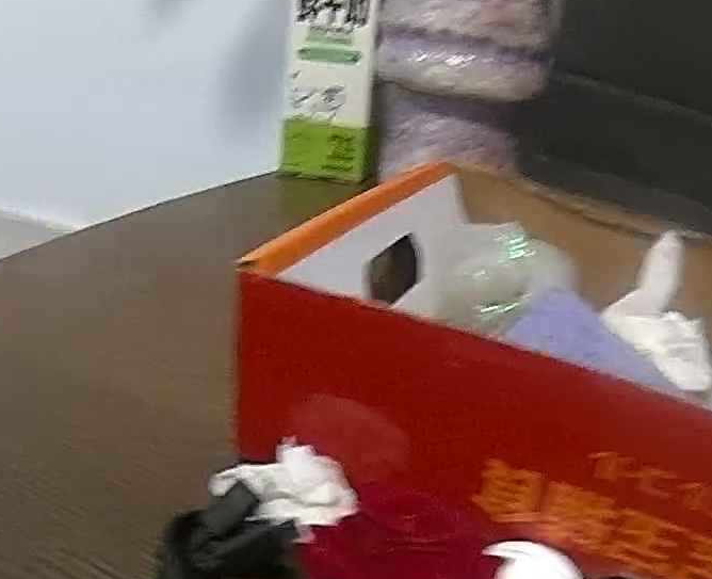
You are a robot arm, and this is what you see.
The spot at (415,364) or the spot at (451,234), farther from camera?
The spot at (451,234)
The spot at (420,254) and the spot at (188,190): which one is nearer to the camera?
The spot at (420,254)
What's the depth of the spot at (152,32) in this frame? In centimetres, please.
85.4 centimetres
